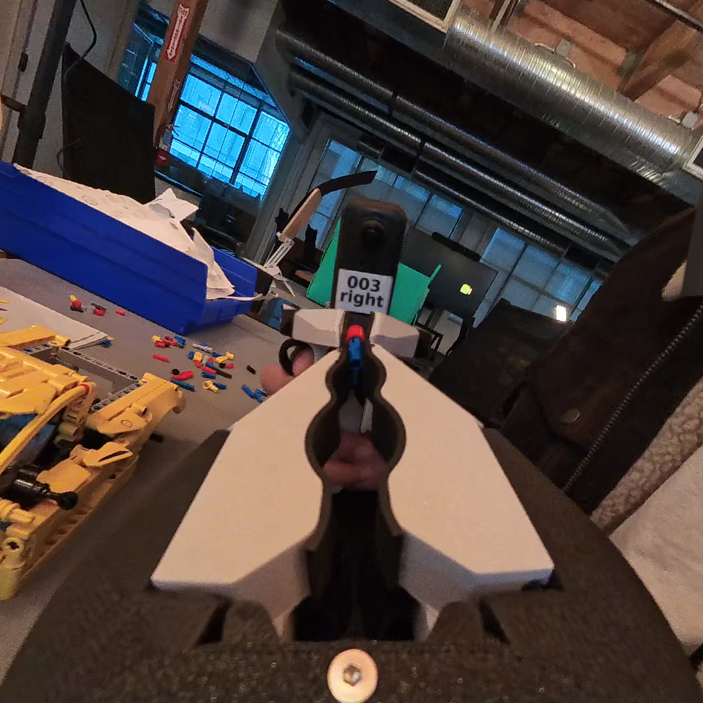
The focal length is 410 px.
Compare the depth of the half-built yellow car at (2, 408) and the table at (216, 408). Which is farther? The table.
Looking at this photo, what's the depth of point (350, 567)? About 23.8cm.
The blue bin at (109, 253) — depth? About 53.9cm.
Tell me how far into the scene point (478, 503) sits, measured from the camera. About 7.4cm.
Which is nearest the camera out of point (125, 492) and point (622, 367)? Point (125, 492).
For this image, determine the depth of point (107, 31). About 488.1cm.
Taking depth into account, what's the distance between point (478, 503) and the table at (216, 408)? About 37.2cm.
